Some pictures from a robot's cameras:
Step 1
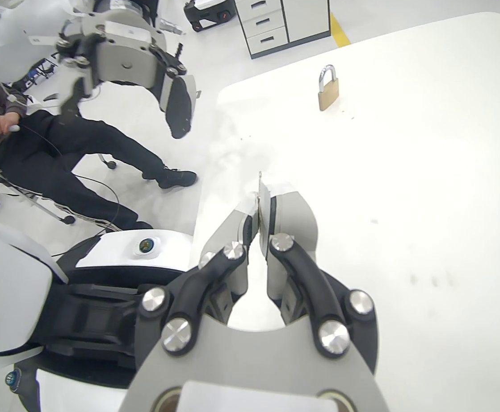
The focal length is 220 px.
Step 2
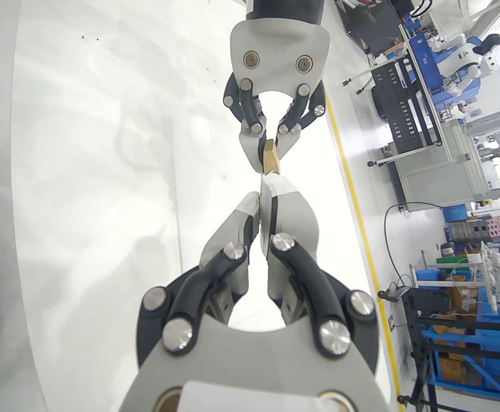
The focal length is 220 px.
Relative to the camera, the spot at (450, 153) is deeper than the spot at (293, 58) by 225.3 centimetres.
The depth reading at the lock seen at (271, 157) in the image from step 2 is 17.8 centimetres.
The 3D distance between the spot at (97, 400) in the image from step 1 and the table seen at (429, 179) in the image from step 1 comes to 82.7 centimetres.
